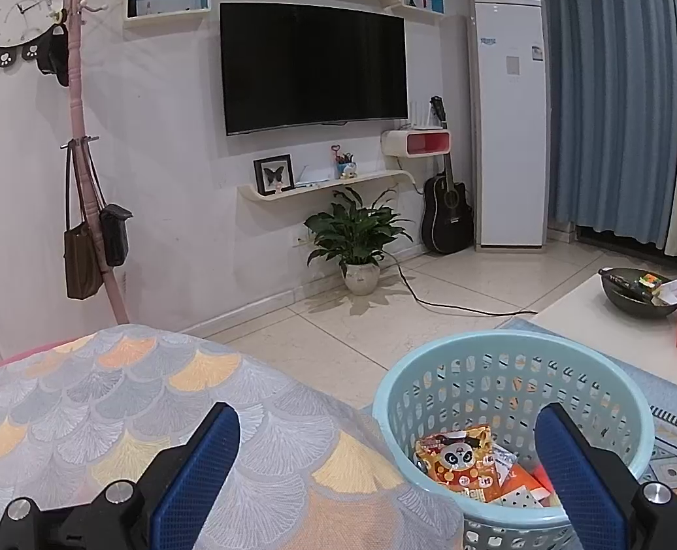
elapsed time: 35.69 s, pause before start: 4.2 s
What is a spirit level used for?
It is used to check whether a surface is level or upright.

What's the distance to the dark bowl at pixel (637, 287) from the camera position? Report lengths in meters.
The dark bowl at pixel (637, 287) is at a depth of 0.87 meters.

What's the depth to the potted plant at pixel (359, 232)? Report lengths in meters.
The camera sees the potted plant at pixel (359, 232) at a depth of 1.91 meters.

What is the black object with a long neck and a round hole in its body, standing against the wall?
An acoustic guitar

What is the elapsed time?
35.69 s

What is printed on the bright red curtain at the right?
The curtain at the right is blue, not red, and it looks plain.

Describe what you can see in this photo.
This is a home interior with pale walls and a tiled floor, seen from between two gripper fingers. A patterned cover and a plastic basket holding colourful packets are in front. Behind them are a wall-mounted screen, a leafy plant, a guitar and a tall white cabinet-like unit beside a curtain.

